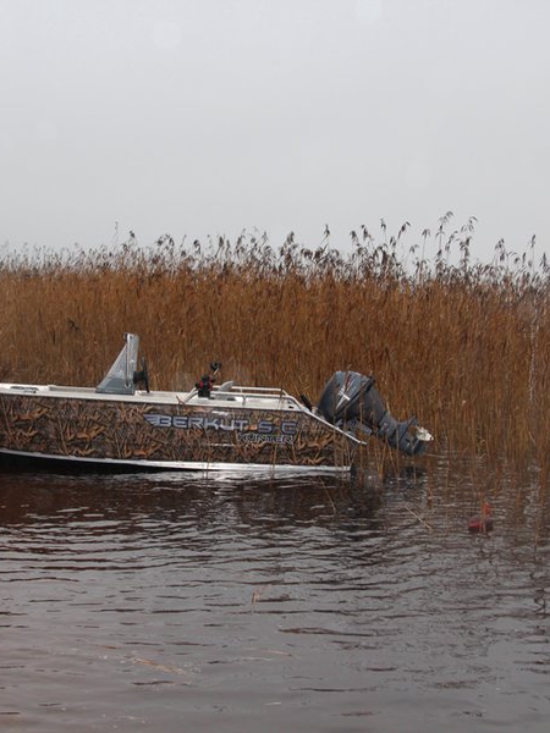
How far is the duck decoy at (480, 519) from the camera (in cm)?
710.9
